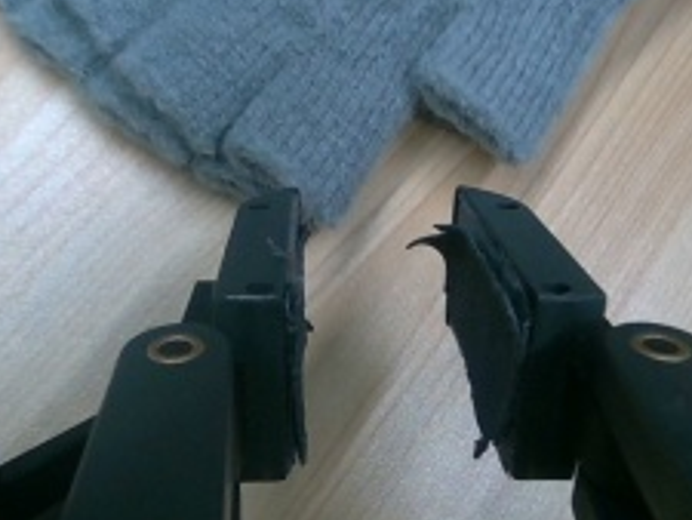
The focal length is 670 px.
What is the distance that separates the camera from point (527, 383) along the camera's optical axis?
8.1cm

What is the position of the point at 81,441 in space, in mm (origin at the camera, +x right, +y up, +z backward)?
(-29, -20, -71)

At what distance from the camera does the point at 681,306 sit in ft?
0.463

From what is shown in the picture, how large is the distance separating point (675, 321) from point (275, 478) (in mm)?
96

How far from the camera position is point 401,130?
14.3cm

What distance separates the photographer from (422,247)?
135 mm

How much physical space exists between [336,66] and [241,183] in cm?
3.2

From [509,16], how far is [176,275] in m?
0.089

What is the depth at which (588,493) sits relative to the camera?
0.250ft

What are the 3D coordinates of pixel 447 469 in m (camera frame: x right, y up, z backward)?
(0.018, -0.038, -0.122)

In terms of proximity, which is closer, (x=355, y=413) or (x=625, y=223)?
(x=355, y=413)

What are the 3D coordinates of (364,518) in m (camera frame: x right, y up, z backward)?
(0.003, -0.045, -0.117)

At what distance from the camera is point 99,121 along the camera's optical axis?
0.433 ft

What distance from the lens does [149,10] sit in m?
0.133

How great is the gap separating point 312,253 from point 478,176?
0.040 metres

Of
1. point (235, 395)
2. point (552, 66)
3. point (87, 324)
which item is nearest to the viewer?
point (235, 395)

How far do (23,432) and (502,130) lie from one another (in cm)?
10.6

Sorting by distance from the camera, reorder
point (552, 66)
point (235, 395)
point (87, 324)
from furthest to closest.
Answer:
point (552, 66)
point (87, 324)
point (235, 395)

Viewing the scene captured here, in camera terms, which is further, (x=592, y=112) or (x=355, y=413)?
(x=592, y=112)

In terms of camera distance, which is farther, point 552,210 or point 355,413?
point 552,210

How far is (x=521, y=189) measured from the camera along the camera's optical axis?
0.143 m

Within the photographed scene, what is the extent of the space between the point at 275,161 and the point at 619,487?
8.2 centimetres

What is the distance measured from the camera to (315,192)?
0.418ft
